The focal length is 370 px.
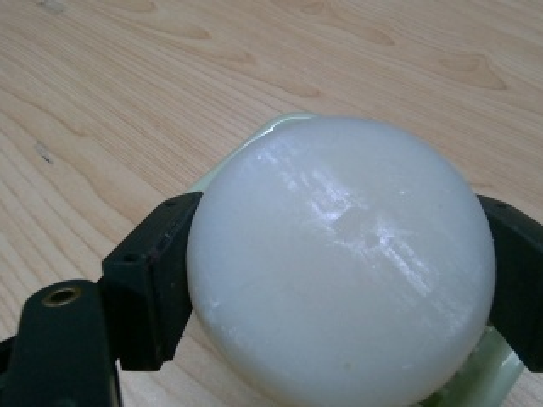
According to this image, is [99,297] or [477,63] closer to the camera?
[99,297]

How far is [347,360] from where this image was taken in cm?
6.5

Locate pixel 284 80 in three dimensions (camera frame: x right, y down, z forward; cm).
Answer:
(0.8, -6.9, 20.6)

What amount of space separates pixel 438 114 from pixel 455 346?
0.490 ft

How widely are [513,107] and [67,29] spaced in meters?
0.272

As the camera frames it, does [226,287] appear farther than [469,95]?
No

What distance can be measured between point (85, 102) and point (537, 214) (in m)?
0.237

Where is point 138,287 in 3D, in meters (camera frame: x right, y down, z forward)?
(-0.024, 0.016, 0.070)

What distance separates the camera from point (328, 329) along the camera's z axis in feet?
0.217

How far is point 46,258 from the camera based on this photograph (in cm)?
17.1

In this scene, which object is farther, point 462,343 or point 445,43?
point 445,43

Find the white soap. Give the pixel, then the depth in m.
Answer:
[340, 262], 0.069 m

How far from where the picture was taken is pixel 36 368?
0.175 feet

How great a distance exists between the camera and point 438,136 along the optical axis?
17.8 centimetres

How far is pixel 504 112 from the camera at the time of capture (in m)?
0.181

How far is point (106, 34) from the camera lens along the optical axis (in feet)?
0.787

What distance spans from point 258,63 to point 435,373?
19.1 centimetres

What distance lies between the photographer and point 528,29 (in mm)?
206
